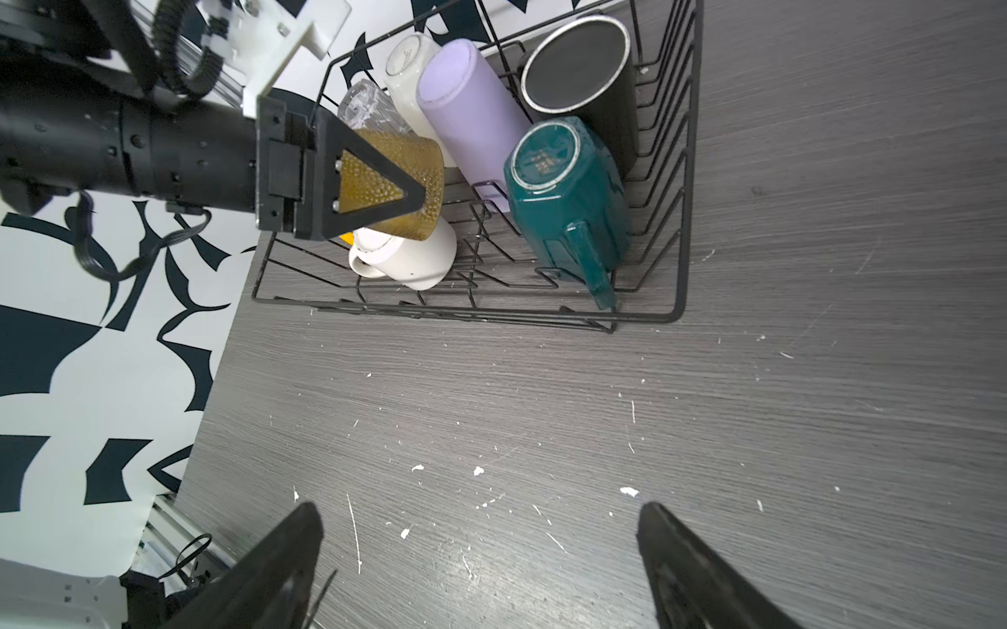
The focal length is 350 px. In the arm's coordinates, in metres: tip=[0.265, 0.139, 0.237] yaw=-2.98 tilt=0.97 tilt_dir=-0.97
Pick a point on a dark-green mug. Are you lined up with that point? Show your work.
Dark-green mug: at (561, 173)
Spot straight below the gripper: (639, 487)
Error right in the image: about 0.004 m
Error up in the image: about 0.170 m
Image right, in the arm's axes = (cos(yaw), sin(yaw)) = (cos(-2.98), sin(-2.98)) = (-0.987, -0.161)
Image up, in the arm's axes = (-sin(yaw), cos(yaw)) = (0.161, -0.987)
Move = error right * image right + error up * image up = 0.004 * (-0.987, -0.161) + 0.170 * (0.161, -0.987) = (0.023, -0.168) m
Target = tip + move = (0.265, 0.139) + (0.023, -0.168) = (0.288, -0.029) m
Length of the move = sqrt(0.023^2 + (-0.168)^2) = 0.170 m
Lined up (within 0.02 m)? 0.170 >= 0.02, so no
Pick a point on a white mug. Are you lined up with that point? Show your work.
White mug: at (417, 263)
Spot straight below the gripper: (639, 487)
Error right in the image: about -0.169 m
Error up in the image: about 0.190 m
Image right, in the arm's axes = (cos(yaw), sin(yaw)) = (cos(-2.98), sin(-2.98)) = (-0.987, -0.161)
Image up, in the arm's axes = (-sin(yaw), cos(yaw)) = (0.161, -0.987)
Move = error right * image right + error up * image up = -0.169 * (-0.987, -0.161) + 0.190 * (0.161, -0.987) = (0.197, -0.160) m
Target = tip + move = (0.265, 0.139) + (0.197, -0.160) = (0.462, -0.021) m
Length of the move = sqrt(0.197^2 + (-0.160)^2) = 0.254 m
Lined up (within 0.02 m)? 0.254 >= 0.02, so no
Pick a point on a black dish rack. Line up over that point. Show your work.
Black dish rack: at (494, 286)
Spot straight below the gripper: (639, 487)
Error right in the image: about -0.122 m
Error up in the image: about 0.185 m
Image right, in the arm's axes = (cos(yaw), sin(yaw)) = (cos(-2.98), sin(-2.98)) = (-0.987, -0.161)
Image up, in the arm's axes = (-sin(yaw), cos(yaw)) = (0.161, -0.987)
Move = error right * image right + error up * image up = -0.122 * (-0.987, -0.161) + 0.185 * (0.161, -0.987) = (0.150, -0.163) m
Target = tip + move = (0.265, 0.139) + (0.150, -0.163) = (0.415, -0.024) m
Length of the move = sqrt(0.150^2 + (-0.163)^2) = 0.222 m
Lined up before the move (within 0.02 m)? 0.222 >= 0.02, so no
